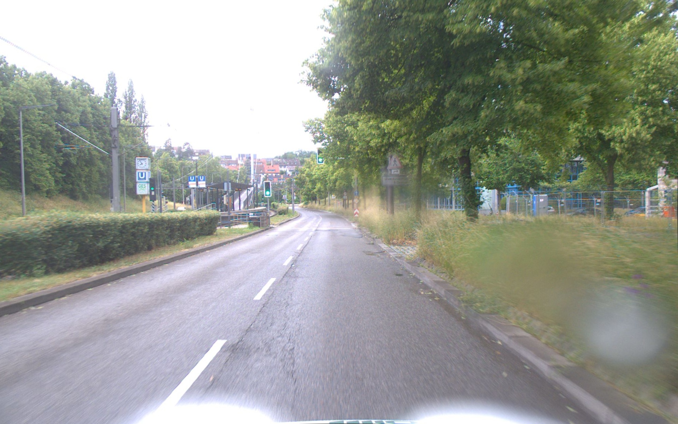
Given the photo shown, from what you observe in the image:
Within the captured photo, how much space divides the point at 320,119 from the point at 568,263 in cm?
3123

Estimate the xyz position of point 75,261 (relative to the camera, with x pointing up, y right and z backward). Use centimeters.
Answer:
(-120, -635, -1347)

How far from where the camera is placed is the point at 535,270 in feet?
22.5

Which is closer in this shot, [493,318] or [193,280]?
[493,318]

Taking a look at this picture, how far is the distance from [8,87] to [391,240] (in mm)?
69922

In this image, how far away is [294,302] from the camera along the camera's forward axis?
31.2 feet

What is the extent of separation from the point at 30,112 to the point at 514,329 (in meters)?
67.4

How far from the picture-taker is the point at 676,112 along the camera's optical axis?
92.9 feet

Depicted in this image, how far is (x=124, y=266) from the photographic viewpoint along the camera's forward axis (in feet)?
45.1

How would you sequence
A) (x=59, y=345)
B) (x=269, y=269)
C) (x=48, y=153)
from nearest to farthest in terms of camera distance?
1. (x=59, y=345)
2. (x=269, y=269)
3. (x=48, y=153)

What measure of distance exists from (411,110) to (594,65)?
15.6 feet

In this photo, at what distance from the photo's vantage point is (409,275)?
1346 cm

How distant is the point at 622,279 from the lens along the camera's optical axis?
4613 millimetres

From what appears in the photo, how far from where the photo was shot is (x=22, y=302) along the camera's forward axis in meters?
8.46

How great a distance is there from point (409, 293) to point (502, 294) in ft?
8.79

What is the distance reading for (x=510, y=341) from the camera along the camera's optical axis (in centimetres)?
655

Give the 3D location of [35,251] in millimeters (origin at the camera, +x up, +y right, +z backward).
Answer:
(-834, -6283, -11595)

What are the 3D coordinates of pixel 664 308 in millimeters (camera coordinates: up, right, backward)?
(-684, 2304, -4114)

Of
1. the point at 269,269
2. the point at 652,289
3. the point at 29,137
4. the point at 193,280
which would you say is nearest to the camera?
the point at 652,289

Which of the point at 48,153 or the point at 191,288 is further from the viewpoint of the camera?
the point at 48,153

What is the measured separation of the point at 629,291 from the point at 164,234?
62.5 feet

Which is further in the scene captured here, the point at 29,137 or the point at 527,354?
the point at 29,137

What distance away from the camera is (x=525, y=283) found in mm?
7490
